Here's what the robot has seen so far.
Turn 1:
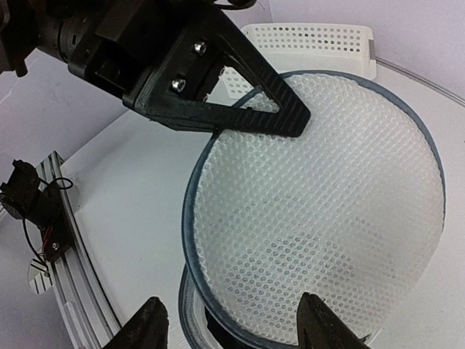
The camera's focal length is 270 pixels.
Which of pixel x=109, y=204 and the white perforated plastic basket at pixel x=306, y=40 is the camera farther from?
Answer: the white perforated plastic basket at pixel x=306, y=40
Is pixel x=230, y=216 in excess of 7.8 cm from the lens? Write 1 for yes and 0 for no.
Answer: 1
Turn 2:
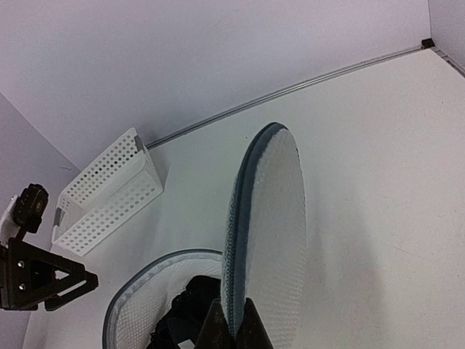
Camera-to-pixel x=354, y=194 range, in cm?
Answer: 33.9 cm
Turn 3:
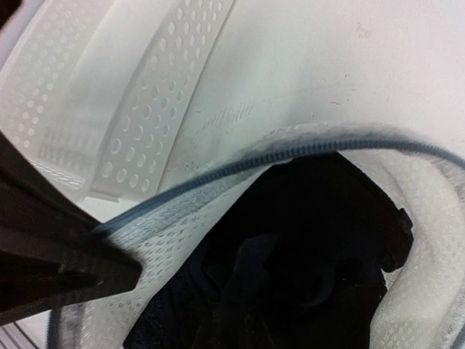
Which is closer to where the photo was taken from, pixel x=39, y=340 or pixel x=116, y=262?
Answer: pixel x=116, y=262
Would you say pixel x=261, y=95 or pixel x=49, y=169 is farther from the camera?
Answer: pixel x=49, y=169
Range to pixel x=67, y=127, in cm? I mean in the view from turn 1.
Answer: 55.5 cm
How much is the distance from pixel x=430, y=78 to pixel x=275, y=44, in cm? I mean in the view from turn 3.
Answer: 14.5 cm
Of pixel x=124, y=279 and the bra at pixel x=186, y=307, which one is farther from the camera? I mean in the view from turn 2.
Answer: pixel x=124, y=279
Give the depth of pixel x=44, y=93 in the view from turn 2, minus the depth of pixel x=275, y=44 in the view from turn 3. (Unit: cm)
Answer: 39.7 cm
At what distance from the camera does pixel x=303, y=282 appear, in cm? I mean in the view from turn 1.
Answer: 12.1 cm
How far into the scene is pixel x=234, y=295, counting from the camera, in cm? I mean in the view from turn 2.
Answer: 7.3 cm
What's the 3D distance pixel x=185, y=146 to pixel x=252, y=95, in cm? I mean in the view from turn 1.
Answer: 37.2 cm
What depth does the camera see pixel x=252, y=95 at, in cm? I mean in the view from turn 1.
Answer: 12.8 cm
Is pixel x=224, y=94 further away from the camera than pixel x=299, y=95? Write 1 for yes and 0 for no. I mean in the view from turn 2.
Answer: 1
